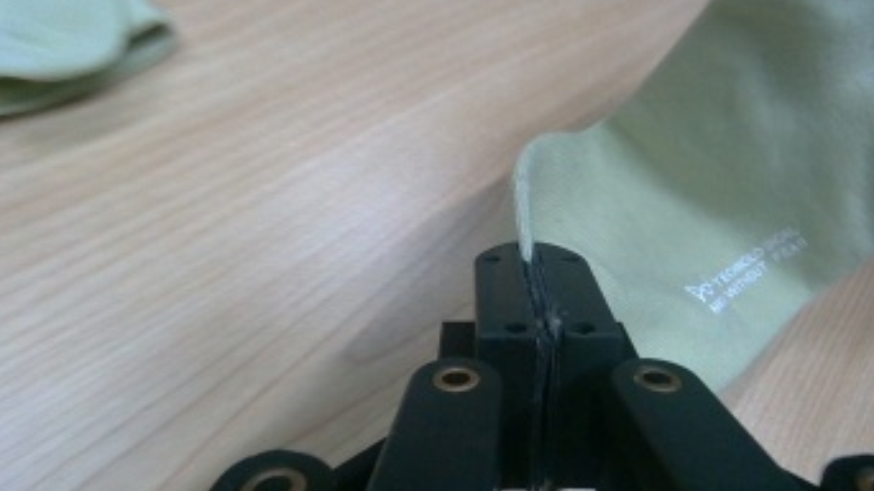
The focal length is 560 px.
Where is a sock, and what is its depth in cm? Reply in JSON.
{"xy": [778, 157], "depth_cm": 15.2}
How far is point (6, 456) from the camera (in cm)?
10.3
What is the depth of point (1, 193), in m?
0.129
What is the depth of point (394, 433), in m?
0.064
